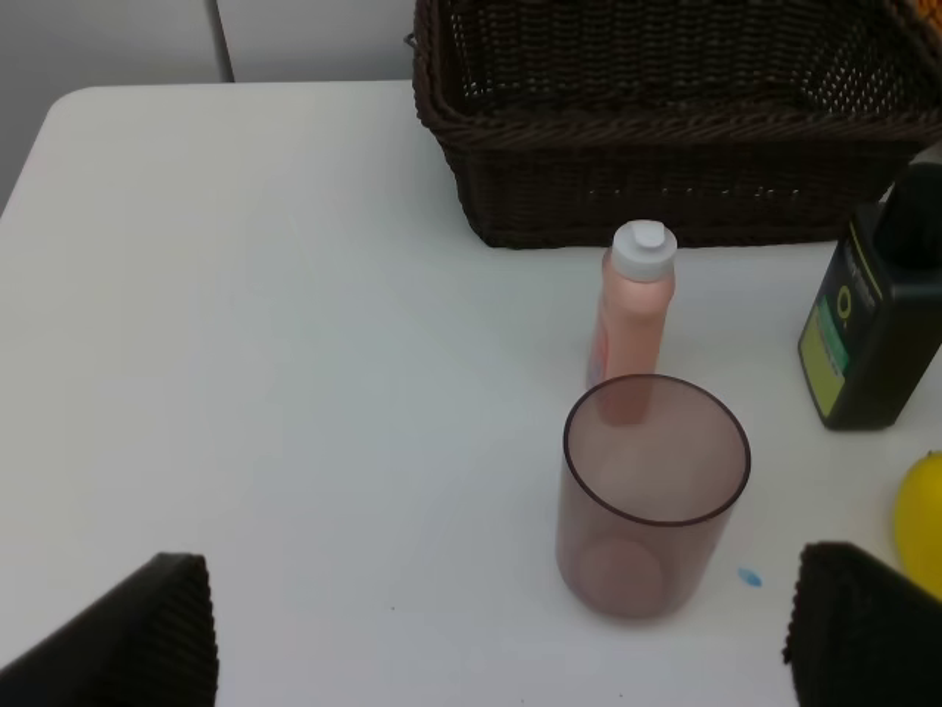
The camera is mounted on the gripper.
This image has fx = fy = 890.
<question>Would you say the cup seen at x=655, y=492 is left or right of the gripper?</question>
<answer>right</answer>
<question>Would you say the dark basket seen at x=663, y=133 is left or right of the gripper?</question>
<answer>right</answer>
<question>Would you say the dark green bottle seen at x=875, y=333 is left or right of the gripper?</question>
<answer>right</answer>
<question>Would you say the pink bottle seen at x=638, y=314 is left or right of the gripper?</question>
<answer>right</answer>
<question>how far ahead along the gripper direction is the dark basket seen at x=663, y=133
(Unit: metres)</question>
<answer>0.379</answer>
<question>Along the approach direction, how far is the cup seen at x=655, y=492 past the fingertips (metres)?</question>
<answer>0.224</answer>
